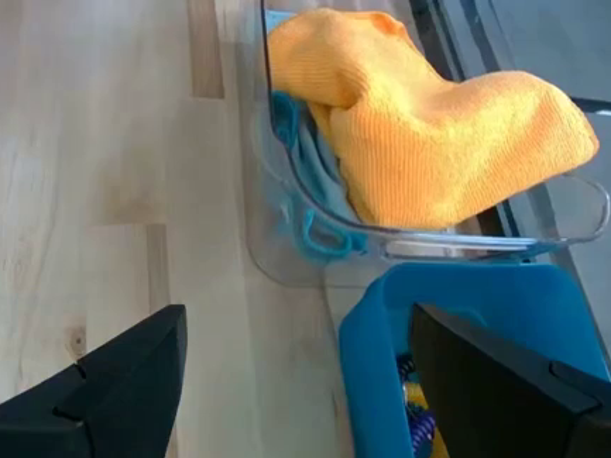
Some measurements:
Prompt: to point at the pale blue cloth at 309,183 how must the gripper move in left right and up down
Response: 12 mm to the right, 4 mm up

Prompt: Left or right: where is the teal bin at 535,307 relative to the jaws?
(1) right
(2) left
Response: 1

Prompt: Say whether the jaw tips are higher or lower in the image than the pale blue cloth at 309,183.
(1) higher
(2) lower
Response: 2

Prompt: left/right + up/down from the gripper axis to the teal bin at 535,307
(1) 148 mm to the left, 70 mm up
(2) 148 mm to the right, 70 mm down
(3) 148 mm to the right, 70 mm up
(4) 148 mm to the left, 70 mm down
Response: 2

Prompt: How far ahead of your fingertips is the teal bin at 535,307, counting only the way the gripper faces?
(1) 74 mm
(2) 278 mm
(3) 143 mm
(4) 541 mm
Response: 3

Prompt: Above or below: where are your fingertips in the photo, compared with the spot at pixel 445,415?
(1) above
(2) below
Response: 1

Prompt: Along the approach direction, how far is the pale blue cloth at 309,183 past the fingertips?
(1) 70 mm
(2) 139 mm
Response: 2

